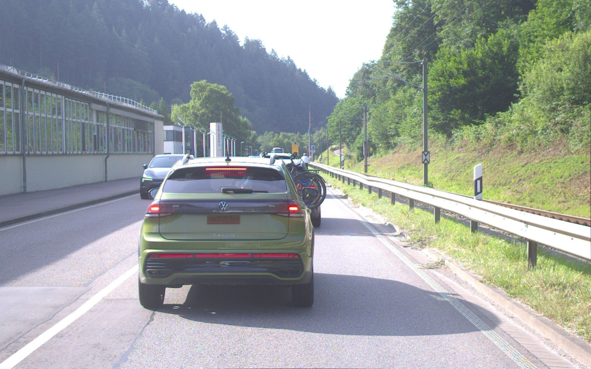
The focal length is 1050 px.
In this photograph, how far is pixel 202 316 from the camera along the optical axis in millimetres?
9926

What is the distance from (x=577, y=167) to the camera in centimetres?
4469

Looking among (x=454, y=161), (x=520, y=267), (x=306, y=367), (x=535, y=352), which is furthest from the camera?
(x=454, y=161)

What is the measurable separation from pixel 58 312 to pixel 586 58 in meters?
48.8

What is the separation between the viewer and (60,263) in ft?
47.9

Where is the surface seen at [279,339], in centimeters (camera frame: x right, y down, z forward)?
(-12, 133, 894)

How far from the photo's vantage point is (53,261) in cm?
1478

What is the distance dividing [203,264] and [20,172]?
1092 inches

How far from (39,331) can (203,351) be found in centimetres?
157

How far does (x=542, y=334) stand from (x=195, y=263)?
3.12 meters

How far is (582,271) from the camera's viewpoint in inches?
469

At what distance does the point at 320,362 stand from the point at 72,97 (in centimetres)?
3788

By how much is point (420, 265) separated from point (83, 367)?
26.1 feet

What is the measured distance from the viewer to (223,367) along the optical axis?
748cm

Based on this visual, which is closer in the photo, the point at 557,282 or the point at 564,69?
the point at 557,282

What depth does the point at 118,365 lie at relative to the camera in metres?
7.63

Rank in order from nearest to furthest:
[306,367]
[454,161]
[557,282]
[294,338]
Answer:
[306,367], [294,338], [557,282], [454,161]

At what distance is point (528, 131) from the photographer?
208 feet

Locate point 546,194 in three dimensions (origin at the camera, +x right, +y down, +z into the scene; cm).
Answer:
(1026, 56, 4279)

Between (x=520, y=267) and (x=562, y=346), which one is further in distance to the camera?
(x=520, y=267)

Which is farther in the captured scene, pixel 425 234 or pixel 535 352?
pixel 425 234

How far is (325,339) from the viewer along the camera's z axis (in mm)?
8784

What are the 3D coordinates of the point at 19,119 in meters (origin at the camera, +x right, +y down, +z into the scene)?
(-9.25, -2.04, 35.58)
